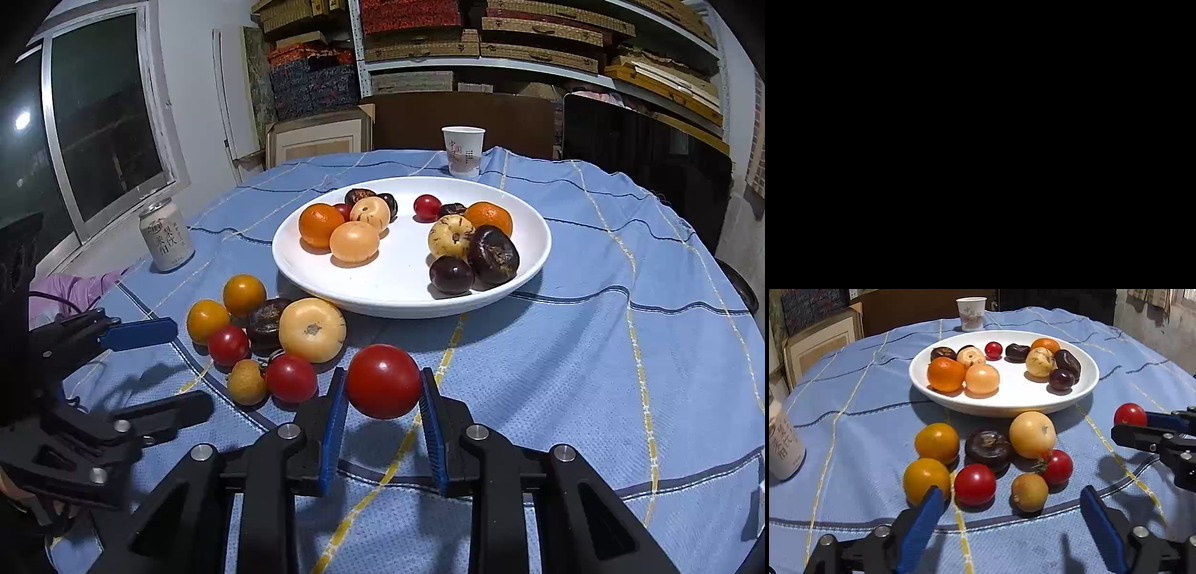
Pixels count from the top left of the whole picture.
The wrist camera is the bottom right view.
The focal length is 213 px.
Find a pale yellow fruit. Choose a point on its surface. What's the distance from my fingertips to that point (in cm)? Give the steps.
Where the fingertips would meet: at (1010, 489), depth ~ 13.1 cm
Pale yellow fruit: at (1031, 434), depth ~ 17.2 cm
Forward = object depth - fingertip depth = 17.2 - 13.1 = 4.1 cm
Right of the fingertips ~ 1.7 cm
Down from the fingertips ~ -3.5 cm
Straight-line distance = sqrt(forward**2 + right**2 + down**2) = sqrt(4.1**2 + 1.7**2 + (-3.5)**2) = 5.7 cm
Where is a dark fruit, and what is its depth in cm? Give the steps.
Pixel: (988, 445)
Opposite edges: (967, 439), (1010, 458)
Apparent size = sqrt((1010 - 967)**2 + (458 - 439)**2) = 47 px
Physical size ~ 3.9 cm
Depth = focal length * physical size / apparent size = 213 * 3.9 / 47 = 17.7 cm
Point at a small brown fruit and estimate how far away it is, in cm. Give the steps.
Pixel: (1029, 492)
Opposite edges: (1011, 492), (1048, 493)
Apparent size = sqrt((1048 - 1011)**2 + (493 - 492)**2) = 37 px
Physical size ~ 2.7 cm
Depth = focal length * physical size / apparent size = 213 * 2.7 / 37 = 15.5 cm
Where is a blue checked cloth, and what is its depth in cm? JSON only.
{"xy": [1014, 569], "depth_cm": 12.0}
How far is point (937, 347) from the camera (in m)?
0.292
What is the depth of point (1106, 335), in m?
0.489
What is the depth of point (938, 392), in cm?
23.9
